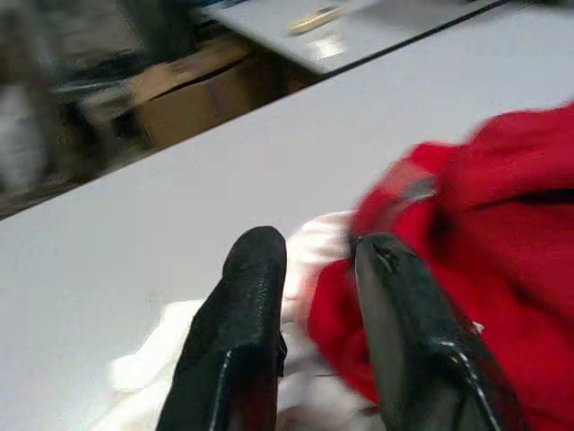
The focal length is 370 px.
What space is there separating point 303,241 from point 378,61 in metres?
0.497

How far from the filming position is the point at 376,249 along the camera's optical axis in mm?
83

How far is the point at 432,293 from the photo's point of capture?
0.067 metres

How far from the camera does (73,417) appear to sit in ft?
0.888

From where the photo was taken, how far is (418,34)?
67.9cm

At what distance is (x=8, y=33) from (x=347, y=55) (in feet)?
2.906

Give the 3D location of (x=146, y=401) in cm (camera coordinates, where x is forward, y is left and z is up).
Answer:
(21.5, 8.5, -11.1)

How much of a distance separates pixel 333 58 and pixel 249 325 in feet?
2.290

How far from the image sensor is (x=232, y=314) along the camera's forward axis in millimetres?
62

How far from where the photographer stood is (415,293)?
6.6 cm

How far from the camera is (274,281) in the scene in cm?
7.2

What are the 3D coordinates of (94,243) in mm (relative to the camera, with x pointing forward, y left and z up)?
(424, 229, -34)

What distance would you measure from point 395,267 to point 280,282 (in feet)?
0.077

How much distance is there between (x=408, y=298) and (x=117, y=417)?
0.718ft

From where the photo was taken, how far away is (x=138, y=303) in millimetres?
341

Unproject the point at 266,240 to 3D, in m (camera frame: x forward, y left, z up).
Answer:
(0.087, 0.005, -0.006)

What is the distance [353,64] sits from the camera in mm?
651
